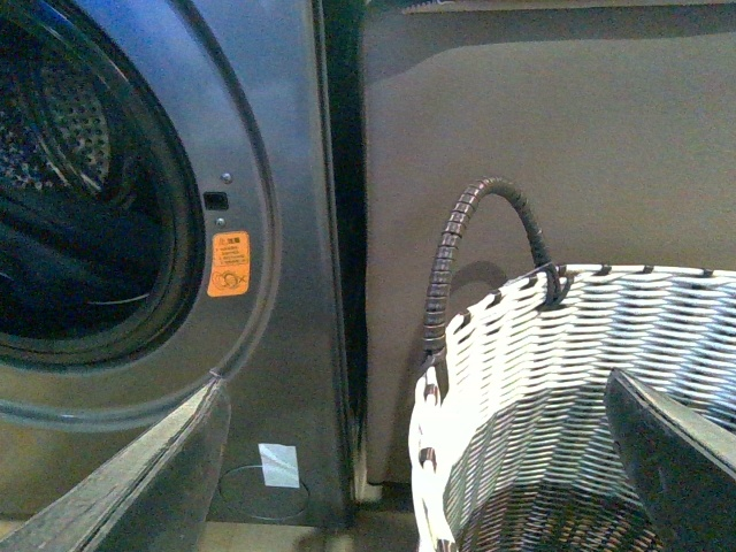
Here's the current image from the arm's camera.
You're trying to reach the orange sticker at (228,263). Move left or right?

Left

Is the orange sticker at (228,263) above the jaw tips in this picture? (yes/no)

Yes

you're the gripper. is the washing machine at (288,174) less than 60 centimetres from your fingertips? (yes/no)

Yes

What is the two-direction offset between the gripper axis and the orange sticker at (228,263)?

Left: 4.9 inches, down: 4.3 inches

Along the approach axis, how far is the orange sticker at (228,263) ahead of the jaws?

Around 10.3 inches

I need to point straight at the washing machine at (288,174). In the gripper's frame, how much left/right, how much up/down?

Left: 2.7 inches, down: 1.2 inches

